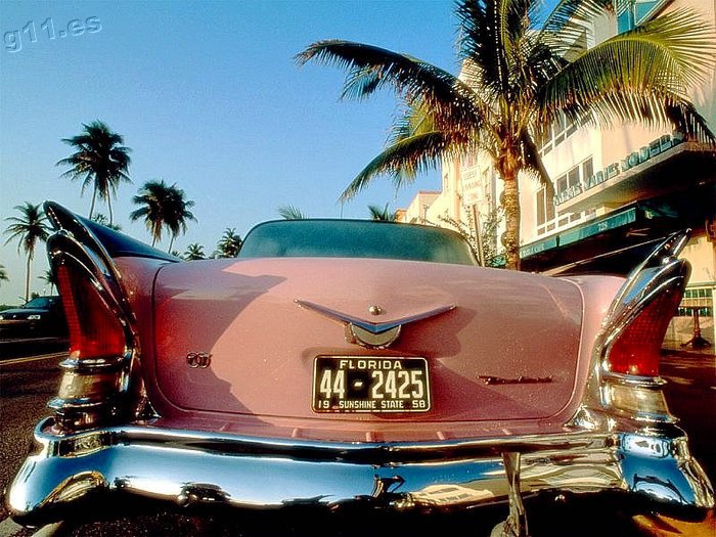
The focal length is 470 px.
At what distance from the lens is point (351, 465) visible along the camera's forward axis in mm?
1260

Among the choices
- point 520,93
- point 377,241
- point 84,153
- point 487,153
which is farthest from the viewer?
point 84,153

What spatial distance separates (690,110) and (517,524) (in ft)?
26.0

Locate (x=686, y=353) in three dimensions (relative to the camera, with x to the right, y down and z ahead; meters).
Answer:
(6.59, 1.70, 9.43)

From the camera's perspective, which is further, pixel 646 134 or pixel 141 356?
pixel 646 134

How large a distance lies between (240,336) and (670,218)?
34.2 ft

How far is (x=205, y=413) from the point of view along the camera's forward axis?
1.51 m

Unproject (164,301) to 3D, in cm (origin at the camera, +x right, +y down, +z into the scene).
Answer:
(-65, 11, 157)

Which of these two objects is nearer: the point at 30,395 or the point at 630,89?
the point at 30,395

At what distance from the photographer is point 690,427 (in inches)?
144

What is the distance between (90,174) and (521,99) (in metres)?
33.8

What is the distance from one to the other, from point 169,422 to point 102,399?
20cm

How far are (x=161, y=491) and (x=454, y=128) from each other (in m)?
7.68

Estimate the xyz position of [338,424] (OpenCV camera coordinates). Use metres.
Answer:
(-0.06, 0.49, 1.48)

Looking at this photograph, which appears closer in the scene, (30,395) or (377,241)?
(377,241)

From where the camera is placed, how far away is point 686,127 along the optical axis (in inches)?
280

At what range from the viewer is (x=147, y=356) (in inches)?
60.2

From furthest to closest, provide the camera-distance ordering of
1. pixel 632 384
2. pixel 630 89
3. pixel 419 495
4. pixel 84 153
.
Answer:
pixel 84 153 > pixel 630 89 > pixel 632 384 > pixel 419 495

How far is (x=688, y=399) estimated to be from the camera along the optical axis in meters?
4.73

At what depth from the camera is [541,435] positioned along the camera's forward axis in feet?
4.45

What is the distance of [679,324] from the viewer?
37.8ft

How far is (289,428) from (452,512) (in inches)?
21.0

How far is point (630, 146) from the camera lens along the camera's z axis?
1252 cm
